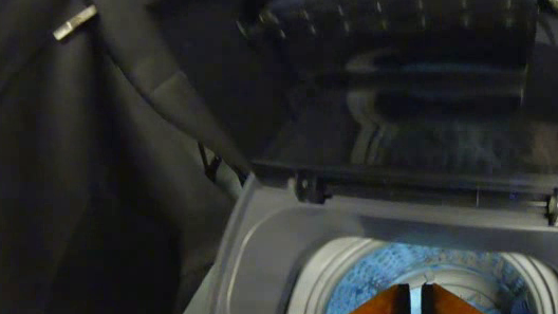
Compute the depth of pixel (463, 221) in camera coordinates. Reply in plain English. Close to 0.233 meters.
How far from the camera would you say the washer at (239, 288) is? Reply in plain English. Depth: 0.318 meters.
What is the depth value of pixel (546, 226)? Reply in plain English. Approximately 0.190 meters.
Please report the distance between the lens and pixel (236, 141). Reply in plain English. That's 0.327 meters.
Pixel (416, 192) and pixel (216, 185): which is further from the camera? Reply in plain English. Looks like pixel (216, 185).
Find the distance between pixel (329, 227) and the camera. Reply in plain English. 0.350 meters or so.
